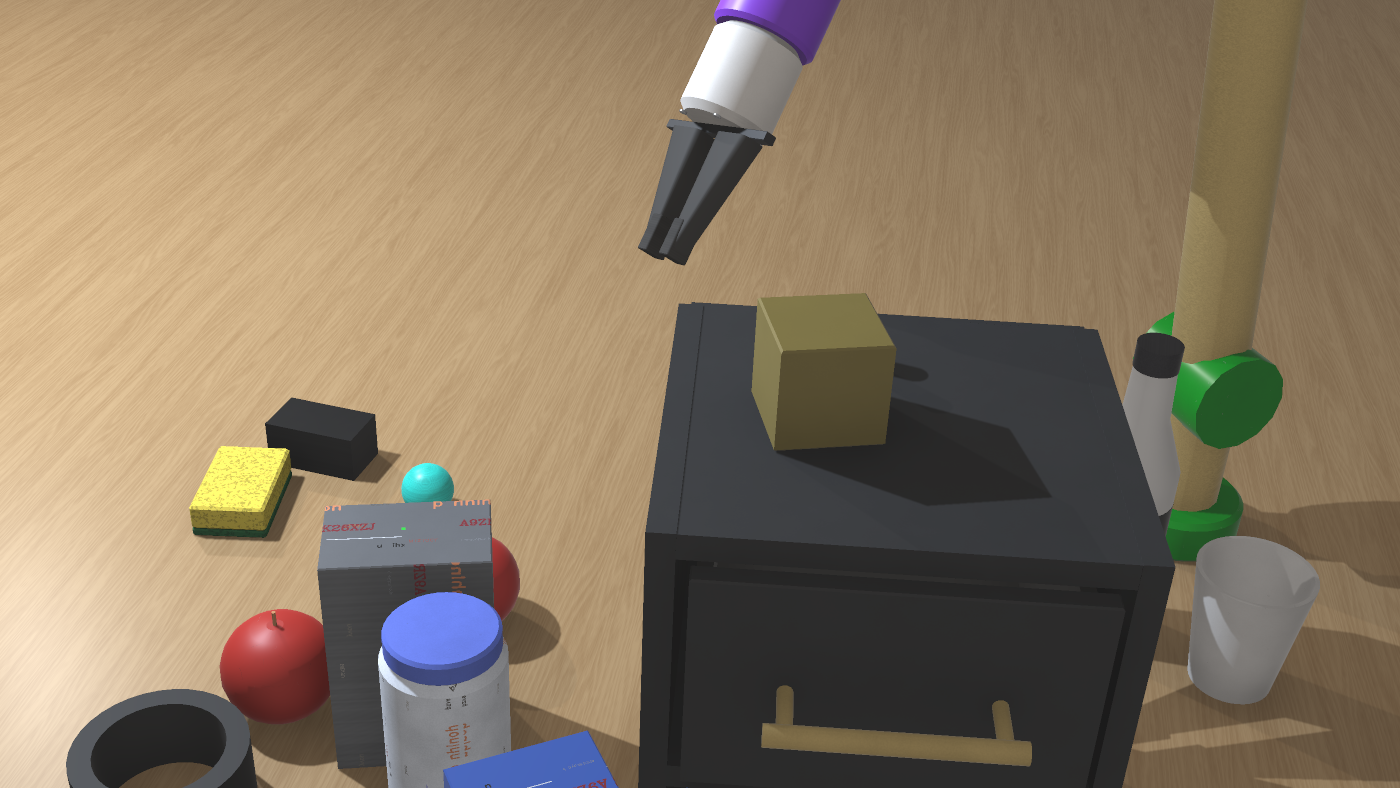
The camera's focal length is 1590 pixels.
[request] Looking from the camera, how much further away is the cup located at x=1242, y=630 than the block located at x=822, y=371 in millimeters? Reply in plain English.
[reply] The distance from the camera to the cup located at x=1242, y=630 exceeds that to the block located at x=822, y=371 by 278 mm.
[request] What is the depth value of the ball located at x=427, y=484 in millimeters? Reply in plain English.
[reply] The distance from the camera to the ball located at x=427, y=484 is 1199 mm.
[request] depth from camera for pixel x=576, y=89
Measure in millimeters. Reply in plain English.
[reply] The distance between the lens and pixel x=576, y=89 is 2024 mm.
